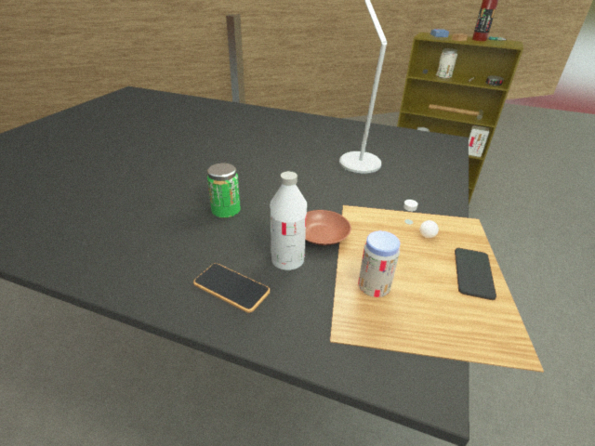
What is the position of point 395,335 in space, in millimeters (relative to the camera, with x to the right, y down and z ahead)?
(167, 193, 634)

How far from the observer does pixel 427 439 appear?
131.8 centimetres

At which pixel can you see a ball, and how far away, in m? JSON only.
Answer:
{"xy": [429, 229], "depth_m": 0.834}

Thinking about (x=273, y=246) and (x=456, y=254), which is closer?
(x=273, y=246)

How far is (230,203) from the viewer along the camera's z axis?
883 mm

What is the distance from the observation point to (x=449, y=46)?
218.6cm

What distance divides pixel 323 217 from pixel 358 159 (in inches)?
13.47

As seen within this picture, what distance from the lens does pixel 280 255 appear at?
747 millimetres

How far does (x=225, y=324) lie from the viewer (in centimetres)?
64.8

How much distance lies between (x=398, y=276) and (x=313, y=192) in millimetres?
362

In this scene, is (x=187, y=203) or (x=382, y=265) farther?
(x=187, y=203)

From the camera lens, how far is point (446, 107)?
228.5cm

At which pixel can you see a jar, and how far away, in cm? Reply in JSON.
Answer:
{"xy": [223, 190], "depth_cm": 85.7}

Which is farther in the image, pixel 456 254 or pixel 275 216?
pixel 456 254

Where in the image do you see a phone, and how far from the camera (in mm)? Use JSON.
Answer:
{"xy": [474, 274], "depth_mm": 751}

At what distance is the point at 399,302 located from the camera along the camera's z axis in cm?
69.6

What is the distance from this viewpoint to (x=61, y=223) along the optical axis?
875 mm

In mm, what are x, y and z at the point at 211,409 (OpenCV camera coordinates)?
(-320, 694, 1385)

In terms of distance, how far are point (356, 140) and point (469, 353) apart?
0.868m

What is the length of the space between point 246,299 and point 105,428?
1046mm
